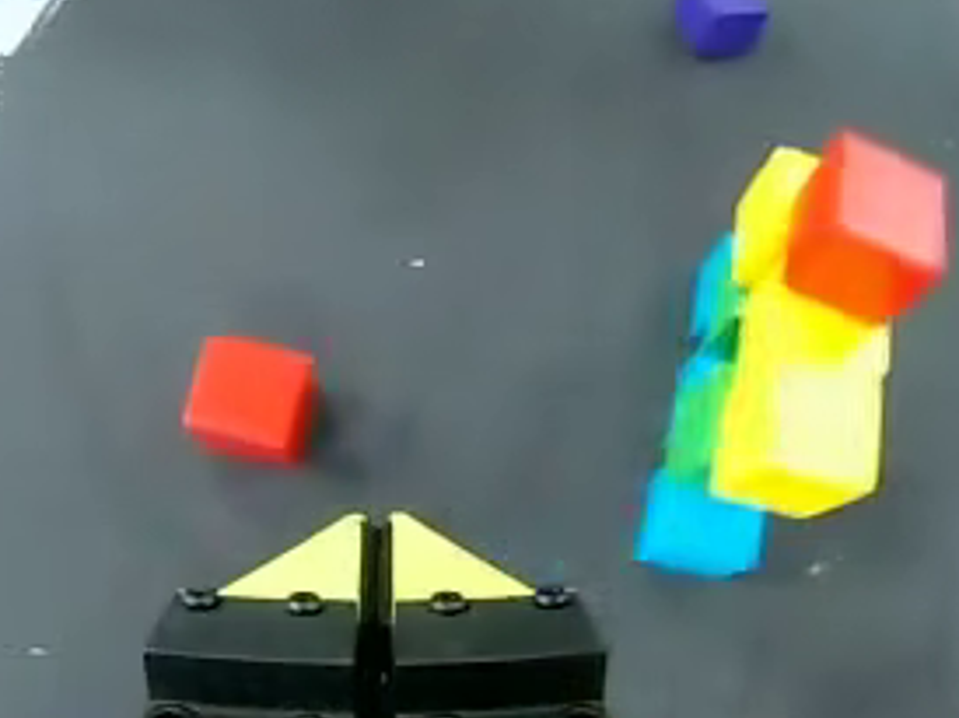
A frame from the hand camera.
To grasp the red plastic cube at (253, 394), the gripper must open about three centimetres.
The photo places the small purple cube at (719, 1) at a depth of thirty centimetres.
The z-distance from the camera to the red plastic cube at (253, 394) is twenty centimetres.
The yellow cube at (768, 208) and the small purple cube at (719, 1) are sixteen centimetres apart.
